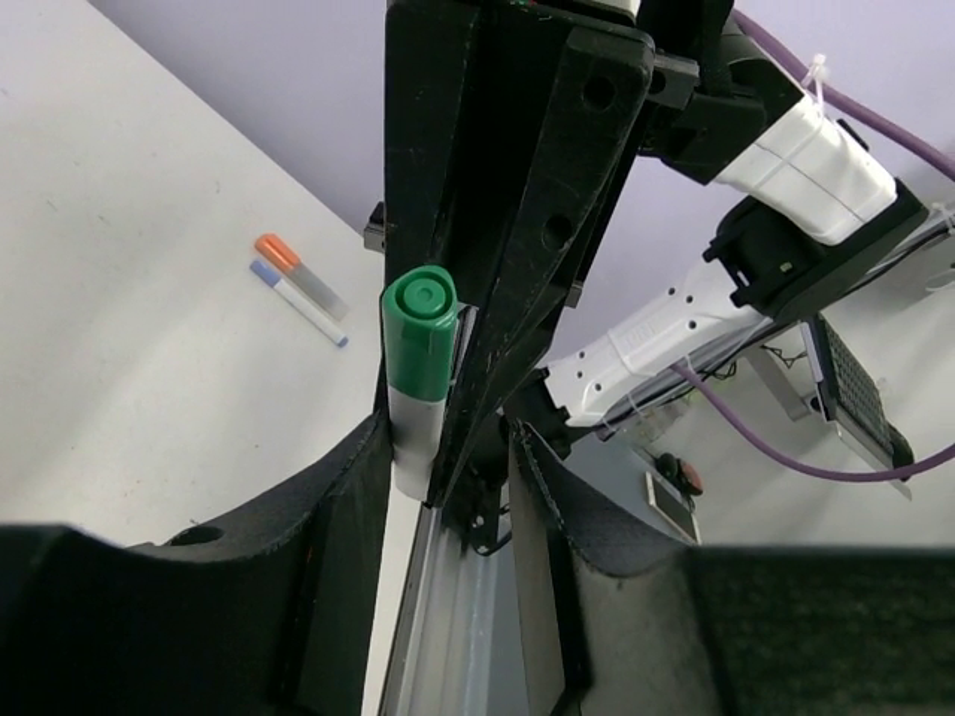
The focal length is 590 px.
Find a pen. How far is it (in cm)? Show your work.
Position in the image: (273, 279)
Endpoints: (253, 261), (346, 343)
Size in the image = sqrt((346 - 253)^2 + (343 - 261)^2) = 124 px
True size ≈ 12.3 cm
Depth = focal length * true size / size in the image = 590 * 12.3 / 124 = 58.5 cm
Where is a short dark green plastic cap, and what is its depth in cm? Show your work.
Position in the image: (420, 305)
Endpoints: (384, 334), (454, 334)
Size in the image = 454 - 384 = 70 px
True size ≈ 1.4 cm
Depth = focal length * true size / size in the image = 590 * 1.4 / 70 = 11.8 cm
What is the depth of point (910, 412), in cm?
104.5
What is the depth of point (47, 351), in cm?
39.0
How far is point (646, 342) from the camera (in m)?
0.511
